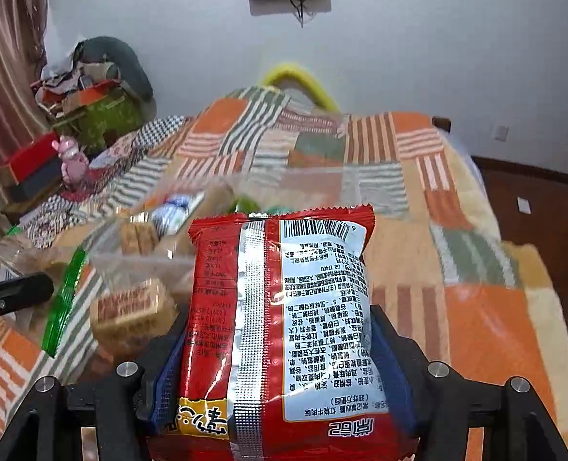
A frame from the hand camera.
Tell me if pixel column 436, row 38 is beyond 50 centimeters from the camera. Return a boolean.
true
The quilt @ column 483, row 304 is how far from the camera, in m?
0.221 meters
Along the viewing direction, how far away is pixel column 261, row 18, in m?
1.266 meters
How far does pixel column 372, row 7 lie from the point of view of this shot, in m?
1.122 meters
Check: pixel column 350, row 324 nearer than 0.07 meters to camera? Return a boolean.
false
